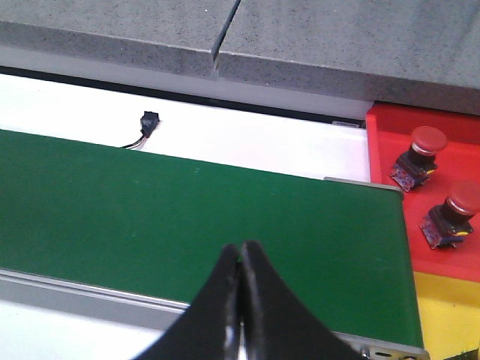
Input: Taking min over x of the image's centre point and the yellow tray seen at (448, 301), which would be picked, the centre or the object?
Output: the centre
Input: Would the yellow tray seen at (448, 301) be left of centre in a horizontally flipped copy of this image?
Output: yes
